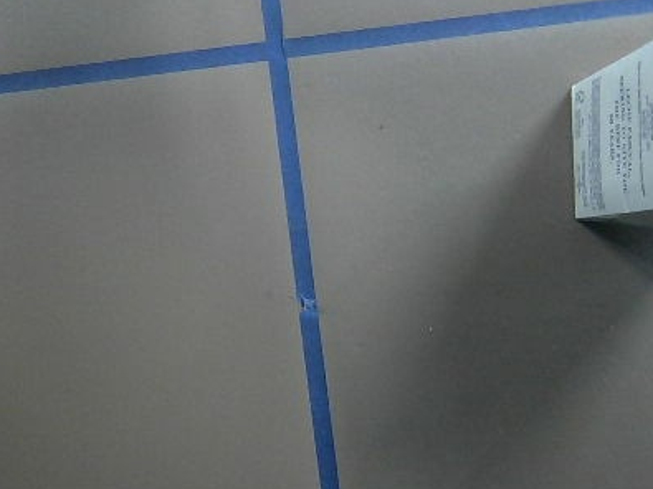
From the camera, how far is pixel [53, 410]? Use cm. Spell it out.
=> thirty-nine centimetres
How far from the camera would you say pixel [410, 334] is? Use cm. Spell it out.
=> forty centimetres
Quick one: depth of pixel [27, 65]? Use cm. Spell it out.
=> thirty-nine centimetres
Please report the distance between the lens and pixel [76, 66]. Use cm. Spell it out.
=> thirty-nine centimetres
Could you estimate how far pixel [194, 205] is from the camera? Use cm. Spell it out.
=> thirty-nine centimetres
